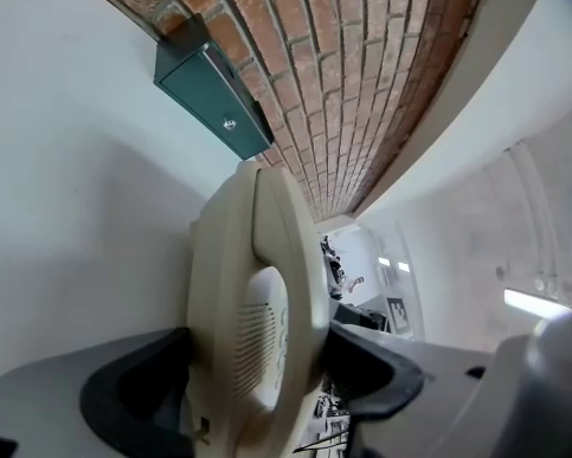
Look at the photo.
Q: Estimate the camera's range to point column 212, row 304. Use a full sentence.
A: Point column 212, row 304 has a depth from the camera of 83 mm.
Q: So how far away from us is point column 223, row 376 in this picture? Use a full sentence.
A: From the viewpoint of this photo, point column 223, row 376 is 71 mm away.
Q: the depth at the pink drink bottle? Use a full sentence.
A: I can't see the pink drink bottle here.
